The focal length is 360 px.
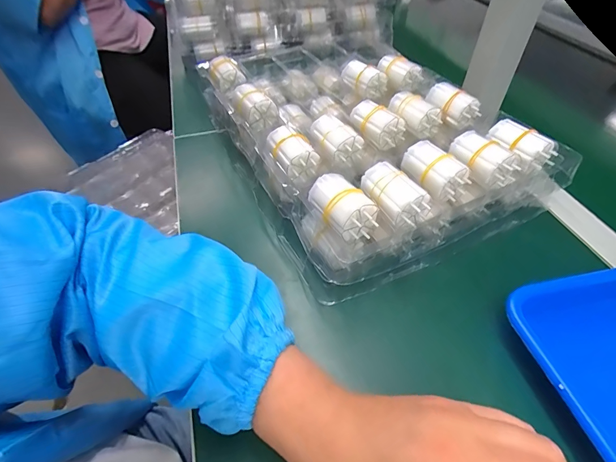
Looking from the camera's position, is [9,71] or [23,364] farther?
[9,71]

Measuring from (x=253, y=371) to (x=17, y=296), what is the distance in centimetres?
13.9

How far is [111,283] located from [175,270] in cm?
4.3

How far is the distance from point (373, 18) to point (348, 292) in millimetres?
579

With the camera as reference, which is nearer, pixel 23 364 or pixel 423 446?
pixel 423 446

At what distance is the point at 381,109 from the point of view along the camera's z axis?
0.39m

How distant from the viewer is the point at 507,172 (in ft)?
1.12

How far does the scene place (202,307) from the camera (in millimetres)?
234

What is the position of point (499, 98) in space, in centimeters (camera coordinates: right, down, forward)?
(25.3, -17.5, 47.2)

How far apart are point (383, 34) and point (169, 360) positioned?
70.0 cm

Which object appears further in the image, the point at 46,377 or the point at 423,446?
the point at 46,377

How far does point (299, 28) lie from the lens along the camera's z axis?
25.76 inches

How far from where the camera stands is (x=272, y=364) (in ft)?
0.72

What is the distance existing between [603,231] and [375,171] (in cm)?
28.9

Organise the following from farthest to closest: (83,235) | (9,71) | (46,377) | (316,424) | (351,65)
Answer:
(9,71), (351,65), (83,235), (46,377), (316,424)

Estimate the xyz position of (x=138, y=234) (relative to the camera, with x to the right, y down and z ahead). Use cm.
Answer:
(-13.0, 0.3, 27.5)

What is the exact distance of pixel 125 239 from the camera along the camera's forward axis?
0.27 m

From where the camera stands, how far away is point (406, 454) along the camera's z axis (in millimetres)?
171

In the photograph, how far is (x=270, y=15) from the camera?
63.4cm

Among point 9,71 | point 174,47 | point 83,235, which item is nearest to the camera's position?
point 83,235

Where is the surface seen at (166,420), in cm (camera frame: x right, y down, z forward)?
(-16.4, 22.1, 41.5)

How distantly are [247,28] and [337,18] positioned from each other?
17.3cm

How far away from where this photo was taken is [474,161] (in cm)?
34.6
